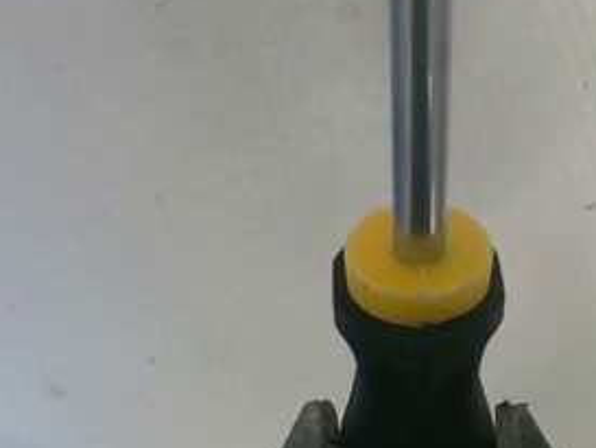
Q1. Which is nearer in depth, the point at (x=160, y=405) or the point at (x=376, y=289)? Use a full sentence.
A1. Between the point at (x=160, y=405) and the point at (x=376, y=289), the one that comes first in depth is the point at (x=376, y=289).

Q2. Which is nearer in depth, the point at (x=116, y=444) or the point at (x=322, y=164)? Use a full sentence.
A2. Between the point at (x=116, y=444) and the point at (x=322, y=164), the one that comes first in depth is the point at (x=322, y=164).

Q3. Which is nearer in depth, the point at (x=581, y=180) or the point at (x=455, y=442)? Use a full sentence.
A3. Between the point at (x=581, y=180) and the point at (x=455, y=442), the one that comes first in depth is the point at (x=455, y=442).

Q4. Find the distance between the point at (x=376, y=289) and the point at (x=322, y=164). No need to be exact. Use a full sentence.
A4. distance from the point at (x=376, y=289) to the point at (x=322, y=164) is roughly 143mm

